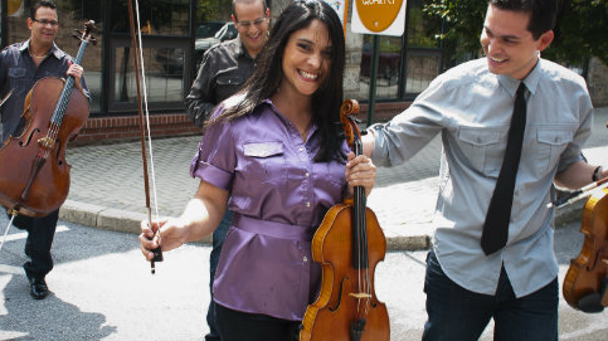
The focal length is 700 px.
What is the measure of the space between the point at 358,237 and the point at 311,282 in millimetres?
240

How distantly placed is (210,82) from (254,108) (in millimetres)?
1743

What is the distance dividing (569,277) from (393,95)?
37.5ft

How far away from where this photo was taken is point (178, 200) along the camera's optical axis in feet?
23.8

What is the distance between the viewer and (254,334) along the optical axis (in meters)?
2.34

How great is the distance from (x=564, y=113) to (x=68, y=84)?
9.84 feet

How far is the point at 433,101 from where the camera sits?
109 inches

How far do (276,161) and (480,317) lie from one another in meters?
1.02

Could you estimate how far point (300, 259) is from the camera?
231 centimetres

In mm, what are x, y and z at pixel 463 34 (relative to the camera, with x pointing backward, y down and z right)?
(-8172, -1581, 1856)

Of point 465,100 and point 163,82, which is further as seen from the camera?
point 163,82

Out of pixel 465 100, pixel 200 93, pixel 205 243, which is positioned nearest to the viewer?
pixel 465 100

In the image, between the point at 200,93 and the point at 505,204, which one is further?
the point at 200,93

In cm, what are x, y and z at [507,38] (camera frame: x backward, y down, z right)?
(-256, -48, 74)

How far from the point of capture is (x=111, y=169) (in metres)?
8.35

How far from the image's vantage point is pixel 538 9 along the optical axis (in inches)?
99.1

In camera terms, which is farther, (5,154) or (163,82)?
(163,82)

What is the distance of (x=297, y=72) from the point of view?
7.79ft

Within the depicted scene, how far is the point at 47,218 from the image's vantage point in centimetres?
467

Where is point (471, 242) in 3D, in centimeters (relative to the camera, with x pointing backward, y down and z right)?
(-265, 27, 62)

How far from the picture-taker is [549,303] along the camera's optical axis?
263cm

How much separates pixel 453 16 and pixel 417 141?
5.55 meters

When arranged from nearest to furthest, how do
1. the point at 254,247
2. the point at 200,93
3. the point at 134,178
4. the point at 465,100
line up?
the point at 254,247 < the point at 465,100 < the point at 200,93 < the point at 134,178
